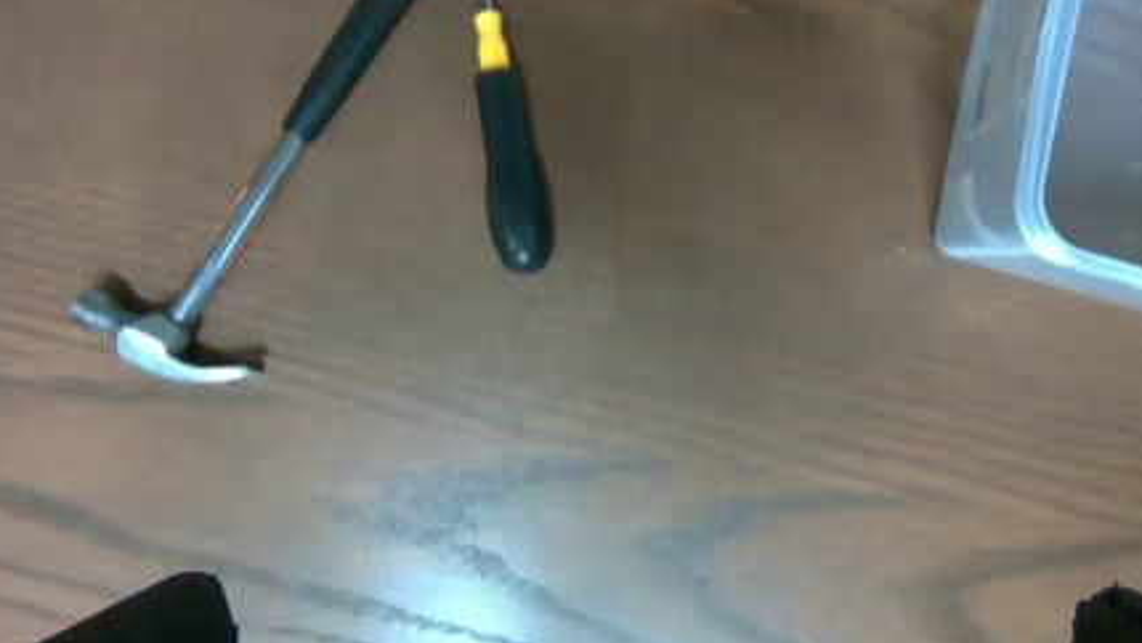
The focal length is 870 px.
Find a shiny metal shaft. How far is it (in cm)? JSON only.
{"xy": [274, 171], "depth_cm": 32.5}
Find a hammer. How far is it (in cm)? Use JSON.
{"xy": [152, 325], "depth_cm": 31.1}
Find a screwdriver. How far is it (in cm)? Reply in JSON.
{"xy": [519, 189], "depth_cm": 32.2}
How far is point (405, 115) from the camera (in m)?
0.331
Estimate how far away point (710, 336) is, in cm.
34.1
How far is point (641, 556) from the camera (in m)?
0.337
